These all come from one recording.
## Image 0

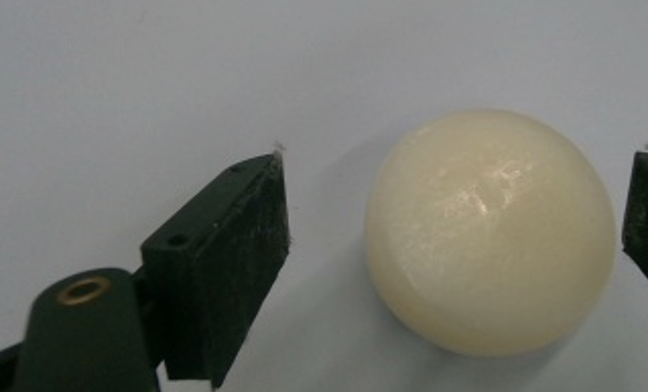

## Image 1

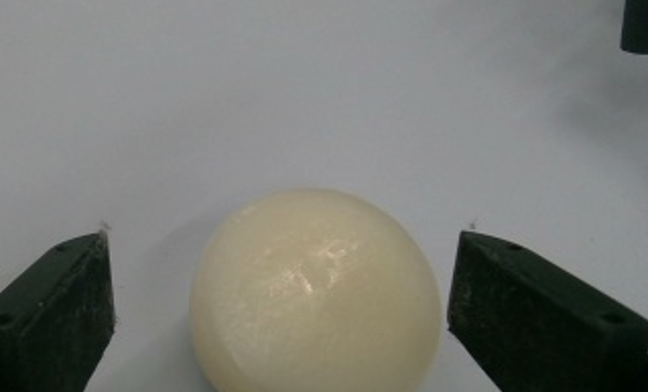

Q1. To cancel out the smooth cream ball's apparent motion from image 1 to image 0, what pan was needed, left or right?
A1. right

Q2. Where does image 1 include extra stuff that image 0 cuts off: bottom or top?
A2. top

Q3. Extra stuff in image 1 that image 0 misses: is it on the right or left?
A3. right

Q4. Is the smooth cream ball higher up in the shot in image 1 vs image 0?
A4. no

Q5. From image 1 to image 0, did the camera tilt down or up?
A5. down

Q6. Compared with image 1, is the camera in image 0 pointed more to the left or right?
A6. left

